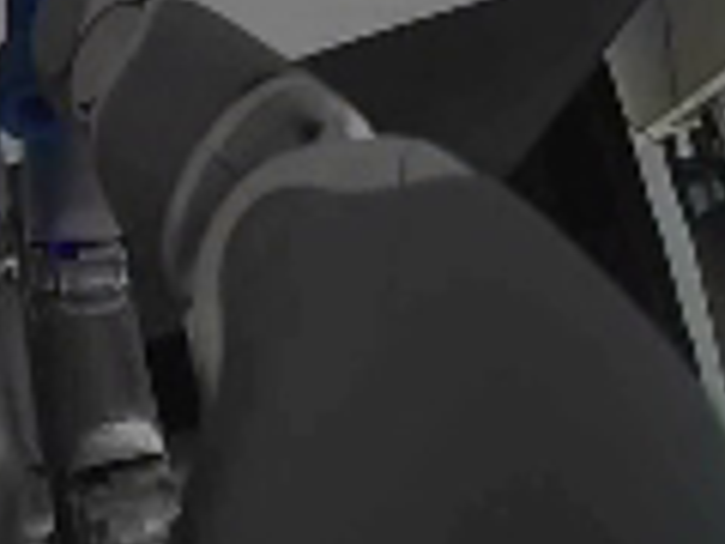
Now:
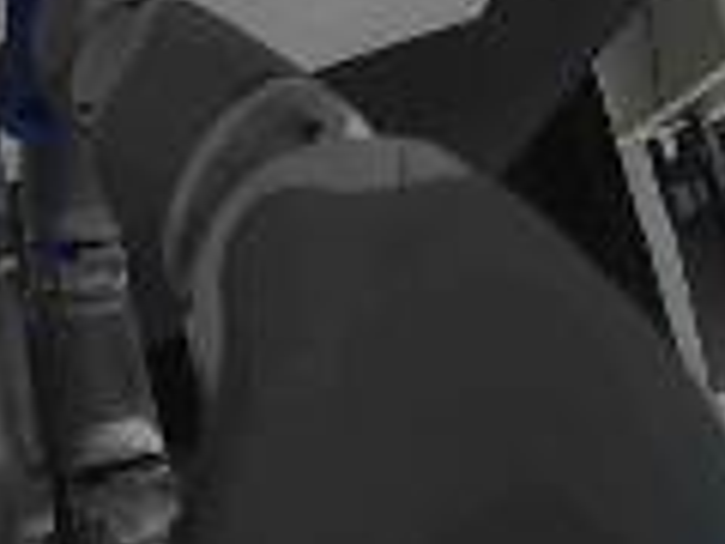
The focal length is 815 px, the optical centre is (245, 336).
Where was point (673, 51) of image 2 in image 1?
[687, 45]
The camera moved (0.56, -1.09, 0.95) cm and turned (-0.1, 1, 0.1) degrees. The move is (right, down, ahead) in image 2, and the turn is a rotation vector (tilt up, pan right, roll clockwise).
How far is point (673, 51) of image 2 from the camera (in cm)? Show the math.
Same point in image 1: (687, 45)
Lens distortion: too large to triangulate
Depth ≈ 147.6 cm
